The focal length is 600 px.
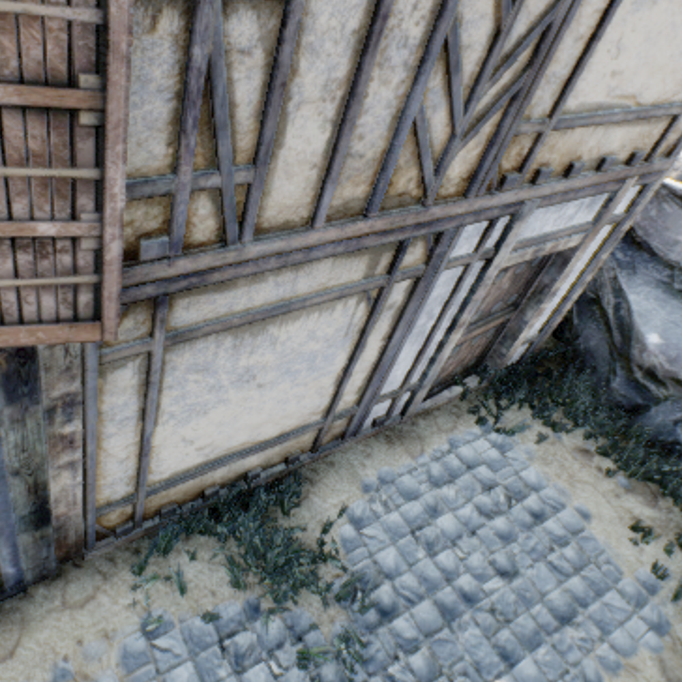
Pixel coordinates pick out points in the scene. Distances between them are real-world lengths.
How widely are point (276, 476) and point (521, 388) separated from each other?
3.24m

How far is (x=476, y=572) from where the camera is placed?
230 inches

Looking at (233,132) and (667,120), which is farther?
(667,120)

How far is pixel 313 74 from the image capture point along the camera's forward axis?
265 cm

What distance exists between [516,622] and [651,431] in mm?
3047

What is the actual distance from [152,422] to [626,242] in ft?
20.4

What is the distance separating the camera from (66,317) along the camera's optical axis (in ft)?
7.74

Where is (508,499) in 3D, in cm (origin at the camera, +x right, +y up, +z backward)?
(165, -155, -650)

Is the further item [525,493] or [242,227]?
[525,493]

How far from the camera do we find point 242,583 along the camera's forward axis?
16.4 ft

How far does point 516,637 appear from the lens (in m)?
5.56

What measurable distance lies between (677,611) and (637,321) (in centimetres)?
293

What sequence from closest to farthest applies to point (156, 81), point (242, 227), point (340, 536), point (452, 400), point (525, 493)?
1. point (156, 81)
2. point (242, 227)
3. point (340, 536)
4. point (525, 493)
5. point (452, 400)

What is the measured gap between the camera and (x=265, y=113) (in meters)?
2.64

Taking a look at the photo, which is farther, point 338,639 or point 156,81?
point 338,639

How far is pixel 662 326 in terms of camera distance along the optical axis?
7.21m

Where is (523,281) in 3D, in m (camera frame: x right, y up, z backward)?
(1.81, 0.63, -6.22)

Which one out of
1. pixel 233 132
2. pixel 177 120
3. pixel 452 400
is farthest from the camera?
pixel 452 400

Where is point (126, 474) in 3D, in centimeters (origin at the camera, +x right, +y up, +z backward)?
(-157, -95, -434)

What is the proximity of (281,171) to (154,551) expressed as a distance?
3.56 m

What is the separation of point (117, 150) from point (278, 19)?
967 millimetres

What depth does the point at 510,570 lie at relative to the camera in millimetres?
5969

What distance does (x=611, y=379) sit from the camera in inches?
302
